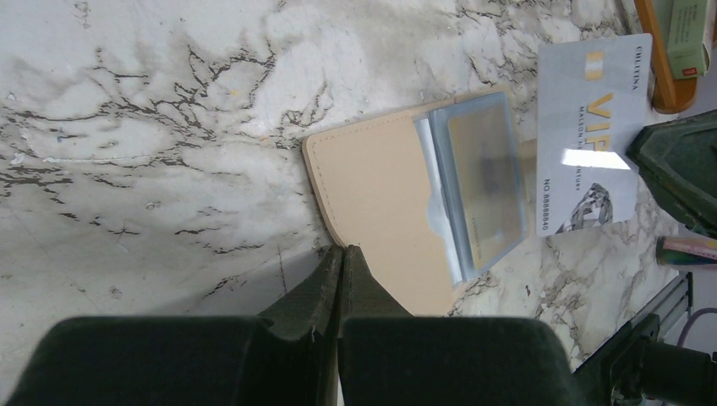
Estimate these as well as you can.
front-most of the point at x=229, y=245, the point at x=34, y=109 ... the point at x=34, y=109
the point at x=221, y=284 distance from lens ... 123 mm
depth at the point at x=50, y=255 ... 95 mm
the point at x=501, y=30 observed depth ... 235 mm
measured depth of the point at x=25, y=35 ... 91 mm
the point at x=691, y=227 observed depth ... 206 mm
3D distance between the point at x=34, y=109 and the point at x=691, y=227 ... 296 mm
